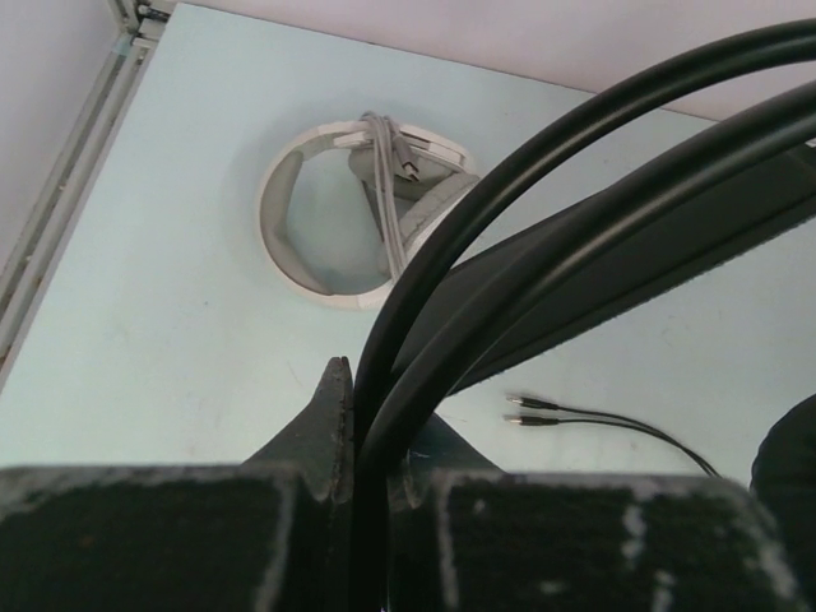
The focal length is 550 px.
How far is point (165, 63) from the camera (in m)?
0.587
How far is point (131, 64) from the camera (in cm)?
60.8
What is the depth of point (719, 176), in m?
0.065
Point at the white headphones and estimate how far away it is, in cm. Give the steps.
Position in the image: (423, 184)
Edges: (288, 282), (410, 126)
Apparent span = sqrt((410 - 288)^2 + (282 - 126)^2) = 198 px
Physical span ≈ 16.9 cm
Depth = focal length * physical span / apparent span = 550 * 16.9 / 198 = 46.9 cm
